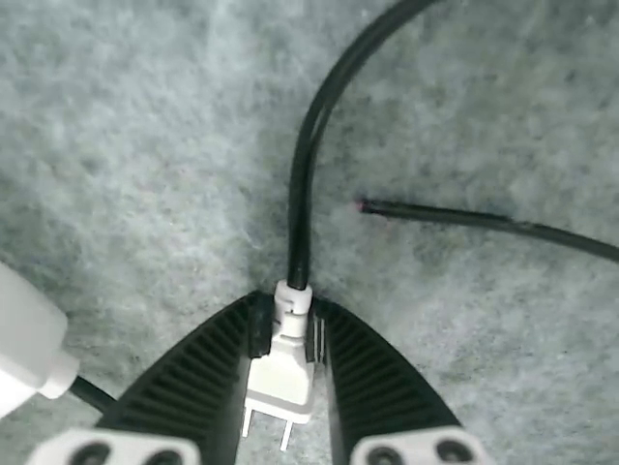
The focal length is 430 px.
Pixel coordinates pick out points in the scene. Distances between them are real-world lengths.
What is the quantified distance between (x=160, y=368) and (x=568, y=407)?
0.408 feet

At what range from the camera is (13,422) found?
0.142 metres

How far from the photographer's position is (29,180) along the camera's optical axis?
0.315 ft

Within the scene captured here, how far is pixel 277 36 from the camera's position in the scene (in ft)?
0.265

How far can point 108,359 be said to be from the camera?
0.415 ft

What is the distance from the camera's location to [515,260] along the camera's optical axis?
10.7cm

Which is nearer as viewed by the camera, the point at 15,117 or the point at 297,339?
the point at 15,117

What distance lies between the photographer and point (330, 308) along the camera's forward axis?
0.111 meters

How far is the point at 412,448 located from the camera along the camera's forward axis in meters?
0.074

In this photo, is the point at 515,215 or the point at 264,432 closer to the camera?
the point at 515,215

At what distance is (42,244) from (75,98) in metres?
0.039

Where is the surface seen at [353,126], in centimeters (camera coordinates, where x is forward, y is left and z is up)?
(9.0, -0.7, 2.2)

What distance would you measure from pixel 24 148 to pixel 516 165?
105 millimetres

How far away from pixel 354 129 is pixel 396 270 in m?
0.038

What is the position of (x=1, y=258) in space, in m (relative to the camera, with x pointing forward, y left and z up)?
(0.107, 0.078, -0.006)

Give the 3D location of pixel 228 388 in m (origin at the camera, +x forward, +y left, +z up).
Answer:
(0.091, 0.019, -0.032)

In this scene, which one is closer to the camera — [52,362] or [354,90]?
[354,90]

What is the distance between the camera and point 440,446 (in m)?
0.075

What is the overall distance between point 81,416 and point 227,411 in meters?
0.082

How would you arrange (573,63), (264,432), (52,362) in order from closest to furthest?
(573,63), (52,362), (264,432)

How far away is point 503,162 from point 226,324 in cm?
7.2

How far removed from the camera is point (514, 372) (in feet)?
0.425

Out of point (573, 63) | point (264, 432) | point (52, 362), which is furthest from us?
point (264, 432)
